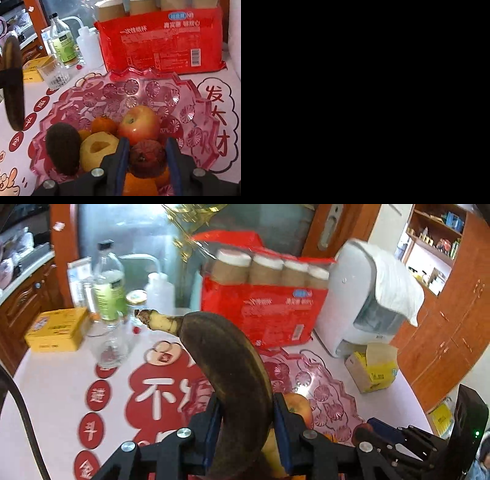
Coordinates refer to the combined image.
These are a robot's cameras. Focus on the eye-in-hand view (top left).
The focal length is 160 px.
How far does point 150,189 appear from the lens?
5.44 inches

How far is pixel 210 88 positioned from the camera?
30.5 cm

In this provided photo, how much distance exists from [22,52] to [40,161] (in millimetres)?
1442

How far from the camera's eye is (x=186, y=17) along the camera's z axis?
271 millimetres

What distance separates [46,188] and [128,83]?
0.850 feet

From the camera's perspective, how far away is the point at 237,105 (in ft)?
0.825

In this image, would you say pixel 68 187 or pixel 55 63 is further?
pixel 55 63

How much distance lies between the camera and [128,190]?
0.137 meters

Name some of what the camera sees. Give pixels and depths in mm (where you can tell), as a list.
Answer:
- glass (54, 75)
- bowl (189, 101): 227 mm
- red apple (139, 123): 220 mm
- dark brown fuzzy fruit (63, 150): 204 mm
- dark red wrinkled fruit (147, 159): 106 mm
- hollow (99, 150): 206 mm

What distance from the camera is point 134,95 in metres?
0.307

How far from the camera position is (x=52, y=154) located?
0.669 ft

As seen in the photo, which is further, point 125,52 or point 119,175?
point 125,52

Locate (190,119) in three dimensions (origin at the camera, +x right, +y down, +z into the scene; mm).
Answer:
(100, 31, 215)

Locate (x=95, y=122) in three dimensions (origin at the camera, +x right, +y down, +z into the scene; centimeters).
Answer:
(-4.2, 4.0, 26.6)

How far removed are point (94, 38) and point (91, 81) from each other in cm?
19.0

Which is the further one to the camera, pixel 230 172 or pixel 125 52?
pixel 125 52

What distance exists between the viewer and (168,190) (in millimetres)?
153

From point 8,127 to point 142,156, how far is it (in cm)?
47.2
